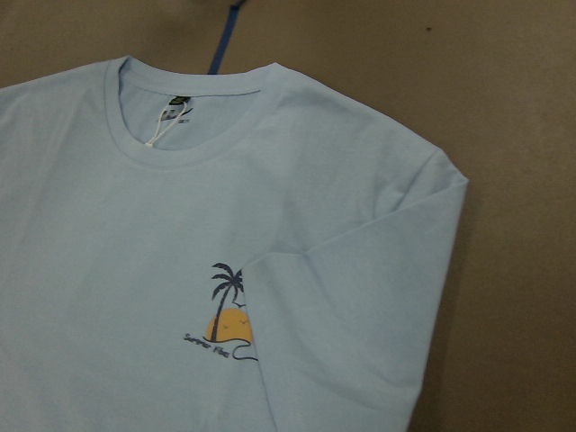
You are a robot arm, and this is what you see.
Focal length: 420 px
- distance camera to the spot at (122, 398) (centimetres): 31.2
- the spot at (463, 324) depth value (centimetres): 26.8
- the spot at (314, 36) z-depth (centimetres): 37.3
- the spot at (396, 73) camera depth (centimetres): 34.0
